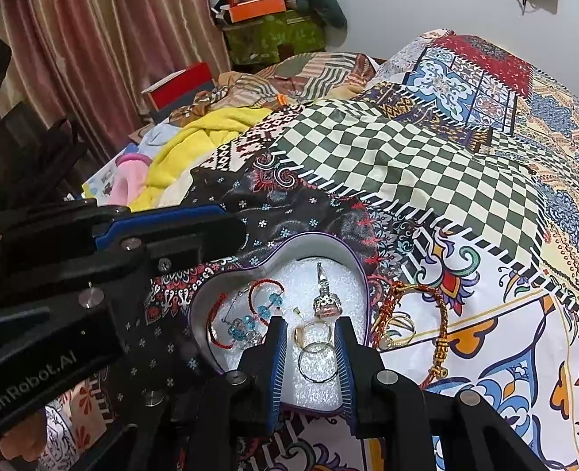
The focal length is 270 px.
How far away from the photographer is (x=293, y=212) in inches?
8.29

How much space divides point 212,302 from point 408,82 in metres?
0.47

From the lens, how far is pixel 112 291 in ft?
0.19

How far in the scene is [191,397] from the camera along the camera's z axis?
0.07 m

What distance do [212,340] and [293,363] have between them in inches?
1.79

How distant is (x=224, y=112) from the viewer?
409 millimetres

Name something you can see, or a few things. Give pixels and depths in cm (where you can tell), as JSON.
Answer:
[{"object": "hoop", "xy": [316, 361]}, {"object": "heart-shaped box", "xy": [359, 275], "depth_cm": 14.3}, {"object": "bed", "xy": [469, 179], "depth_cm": 17.7}, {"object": "bracelet", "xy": [440, 316]}]

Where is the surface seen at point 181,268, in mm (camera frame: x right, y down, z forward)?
(-37, 11, 88)

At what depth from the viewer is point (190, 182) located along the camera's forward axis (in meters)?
0.29

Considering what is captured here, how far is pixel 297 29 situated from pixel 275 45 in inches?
7.18

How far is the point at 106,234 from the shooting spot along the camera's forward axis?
3.36 inches

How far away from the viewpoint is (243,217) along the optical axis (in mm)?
212

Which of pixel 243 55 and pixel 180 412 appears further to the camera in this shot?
pixel 243 55

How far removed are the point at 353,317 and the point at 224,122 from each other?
37.7cm

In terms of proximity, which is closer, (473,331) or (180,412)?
(180,412)

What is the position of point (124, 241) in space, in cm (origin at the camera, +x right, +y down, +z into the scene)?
(-5.5, 0.1, 7.9)

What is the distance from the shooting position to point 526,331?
10.9cm
